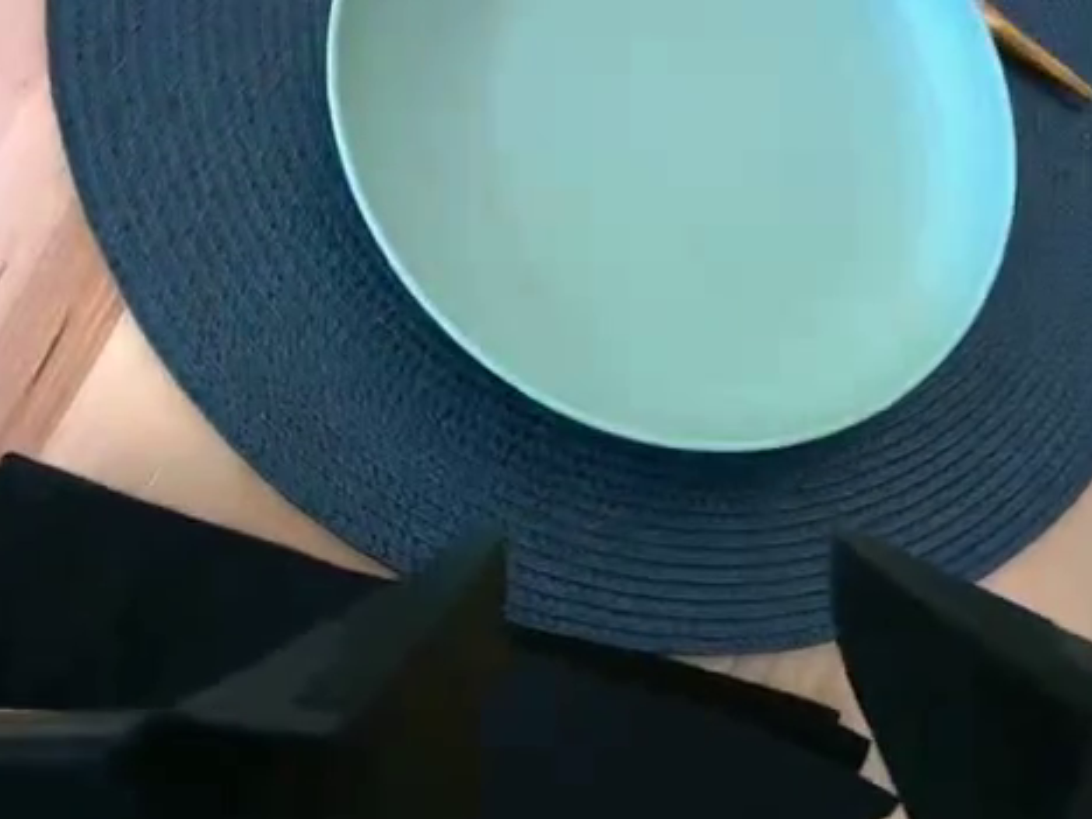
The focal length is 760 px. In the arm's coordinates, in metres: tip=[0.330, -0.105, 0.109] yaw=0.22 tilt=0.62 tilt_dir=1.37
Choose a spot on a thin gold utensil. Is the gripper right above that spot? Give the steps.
Thin gold utensil: at (1016, 43)
Spot straight below the gripper: (534, 574)
Gap right in the image ≈ 0.170 m
Gap up in the image ≈ 0.188 m
Image right, in the arm's axes = (cos(yaw), sin(yaw)) = (cos(0.22), sin(0.22)) = (0.976, 0.218)
Image up, in the arm's axes = (-sin(yaw), cos(yaw)) = (-0.218, 0.976)
Move = gap right * image right + gap up * image up = 0.170 * (0.976, 0.218) + 0.188 * (-0.218, 0.976) = (0.125, 0.221) m
Goal = tip + move = (0.330, -0.105) + (0.125, 0.221) = (0.455, 0.116) m
Distance to move = sqrt(0.125^2 + 0.221^2) = 0.254 m
Lined up (within 0.02 m)? 0.254 >= 0.02, so no
